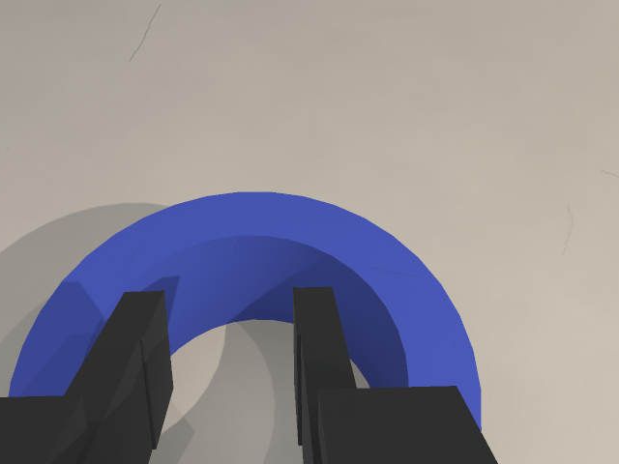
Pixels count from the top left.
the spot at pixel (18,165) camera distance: 23.4 centimetres.
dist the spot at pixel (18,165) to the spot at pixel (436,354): 19.2 centimetres.
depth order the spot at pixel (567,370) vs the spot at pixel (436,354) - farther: The spot at pixel (567,370).
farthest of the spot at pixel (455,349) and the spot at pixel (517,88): The spot at pixel (517,88).
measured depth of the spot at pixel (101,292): 14.2 centimetres.
